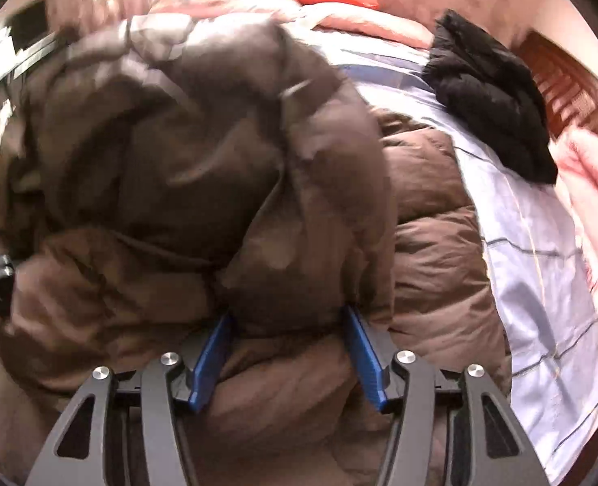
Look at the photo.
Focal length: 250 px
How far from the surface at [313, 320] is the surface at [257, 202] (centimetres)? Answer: 5.6 cm
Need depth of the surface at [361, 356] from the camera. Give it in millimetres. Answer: 87 mm
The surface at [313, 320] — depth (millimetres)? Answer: 108 mm
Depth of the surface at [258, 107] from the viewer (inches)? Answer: 3.4 in
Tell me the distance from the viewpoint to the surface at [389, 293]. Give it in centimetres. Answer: 11.6 cm
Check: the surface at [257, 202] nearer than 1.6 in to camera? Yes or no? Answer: No
